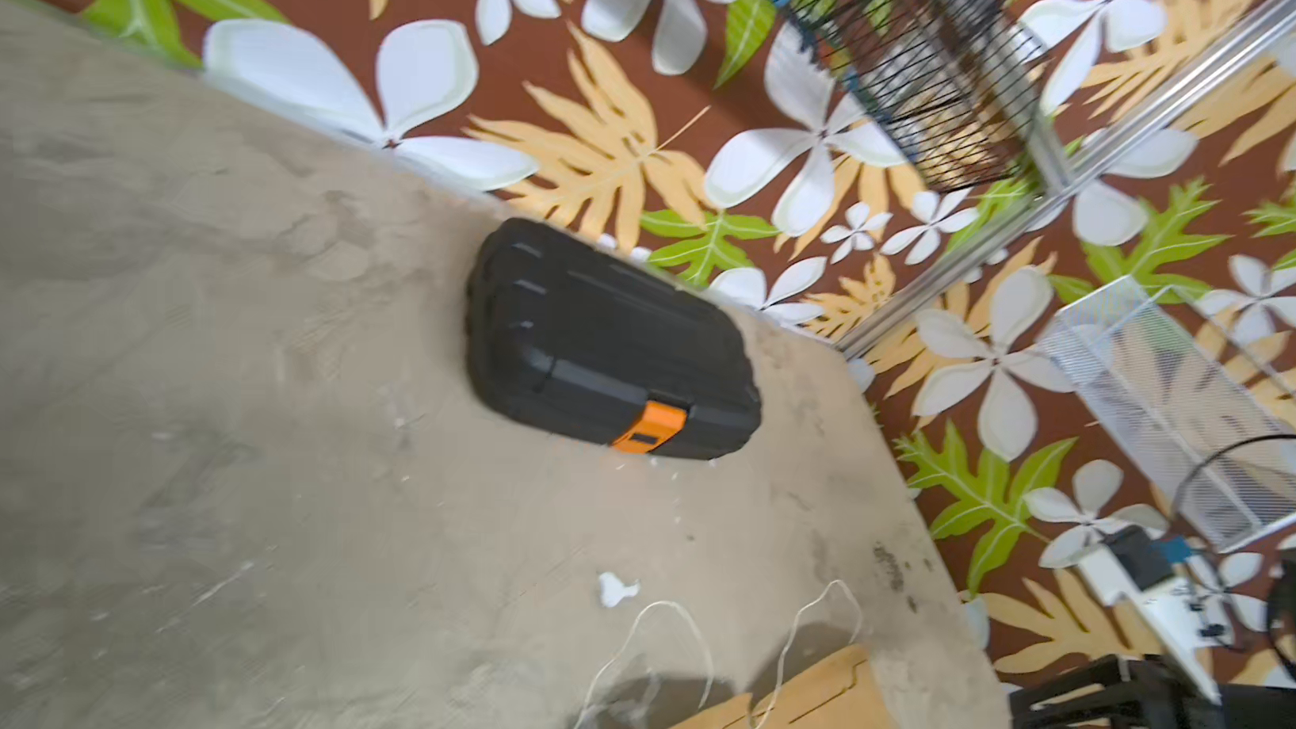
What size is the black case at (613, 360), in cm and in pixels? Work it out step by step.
True size ≈ 23.6 cm
Edges: (469, 293), (757, 427)
Apparent size = √((757 - 469)² + (427 - 293)²) = 318 px
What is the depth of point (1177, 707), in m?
0.29
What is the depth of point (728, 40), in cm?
45.8
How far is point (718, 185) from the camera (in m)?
0.58
